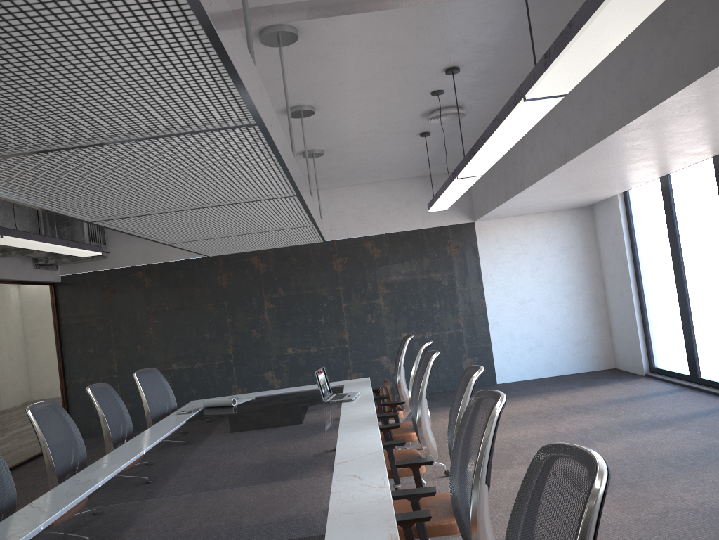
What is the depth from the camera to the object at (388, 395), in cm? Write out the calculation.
Edge pixels: (384, 379), (390, 412)
Real size across the line of sight ≈ 33.0 cm
Size in the image = √((390 - 384)² + (412 - 379)²) = 34 px
Focal length ≈ 620 px
Depth = focal length × real size / size in the image = 620 × 33.0 / 34 = 601.8 cm
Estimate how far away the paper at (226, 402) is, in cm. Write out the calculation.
Edge pixels: (202, 401), (254, 399)
Real size across the line of sight ≈ 50.1 cm
Size in the image = √((254 - 202)² + (401 - 399)²) = 52 px
Depth = focal length × real size / size in the image = 620 × 50.1 / 52 = 597.3 cm
